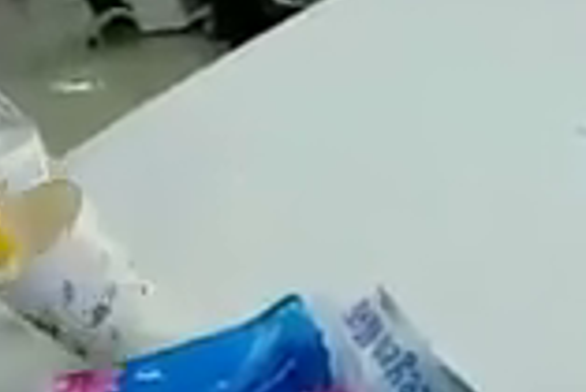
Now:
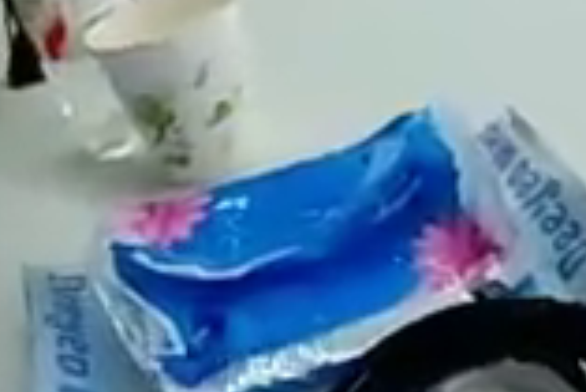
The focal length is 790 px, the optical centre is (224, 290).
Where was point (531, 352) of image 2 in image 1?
out of view
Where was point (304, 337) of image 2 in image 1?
out of view
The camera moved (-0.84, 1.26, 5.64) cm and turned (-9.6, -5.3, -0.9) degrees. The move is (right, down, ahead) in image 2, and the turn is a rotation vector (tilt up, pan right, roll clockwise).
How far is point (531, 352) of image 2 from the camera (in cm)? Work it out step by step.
Same point in image 1: out of view, so can't triangulate
Depth by eye ≈ 22.2 cm
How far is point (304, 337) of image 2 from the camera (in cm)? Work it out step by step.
Same point in image 1: out of view, so can't triangulate
Depth by eye ≈ 25.3 cm
